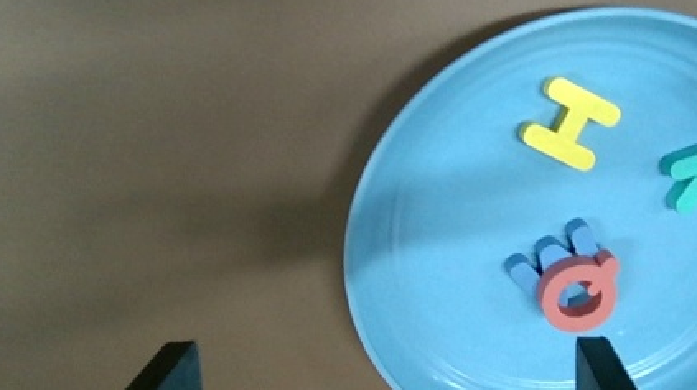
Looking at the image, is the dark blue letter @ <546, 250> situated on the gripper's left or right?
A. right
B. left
A
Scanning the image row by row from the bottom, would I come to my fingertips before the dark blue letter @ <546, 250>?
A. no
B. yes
B
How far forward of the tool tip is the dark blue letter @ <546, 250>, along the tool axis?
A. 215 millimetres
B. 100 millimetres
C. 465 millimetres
B
